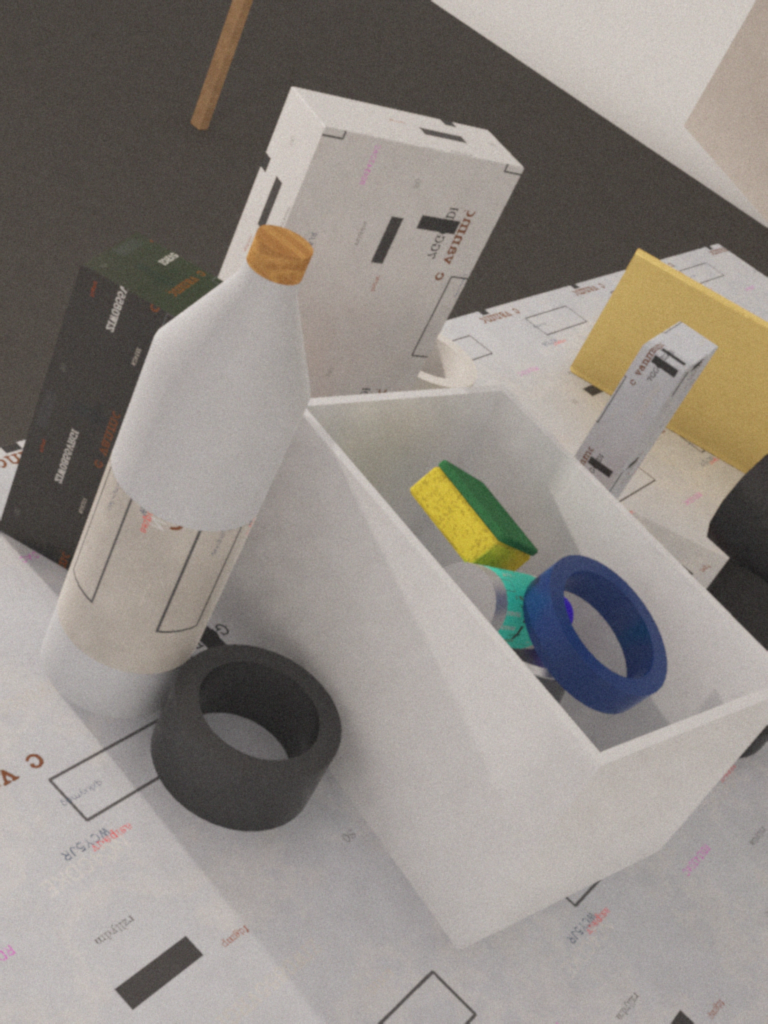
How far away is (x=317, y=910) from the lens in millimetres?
734

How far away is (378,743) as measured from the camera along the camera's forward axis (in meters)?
0.784

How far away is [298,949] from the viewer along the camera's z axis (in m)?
0.709

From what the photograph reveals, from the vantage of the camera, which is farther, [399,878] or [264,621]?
[264,621]

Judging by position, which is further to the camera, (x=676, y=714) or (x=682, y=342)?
(x=682, y=342)

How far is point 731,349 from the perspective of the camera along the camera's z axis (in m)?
1.268

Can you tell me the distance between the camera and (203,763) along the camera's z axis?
28.77 inches

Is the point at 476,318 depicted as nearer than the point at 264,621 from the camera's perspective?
No

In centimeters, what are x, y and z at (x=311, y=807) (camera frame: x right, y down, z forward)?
(-4.4, 18.0, 79.1)

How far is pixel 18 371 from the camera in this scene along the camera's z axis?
244.6cm

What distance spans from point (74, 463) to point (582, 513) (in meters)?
0.342

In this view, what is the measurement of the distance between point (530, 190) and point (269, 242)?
3949mm

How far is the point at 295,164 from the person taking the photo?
0.912 meters

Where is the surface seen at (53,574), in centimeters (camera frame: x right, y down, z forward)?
(-21.8, 4.1, 85.4)

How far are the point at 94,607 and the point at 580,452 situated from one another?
0.518 meters

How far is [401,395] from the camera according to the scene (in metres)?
0.869

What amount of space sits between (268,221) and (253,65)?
3559 millimetres

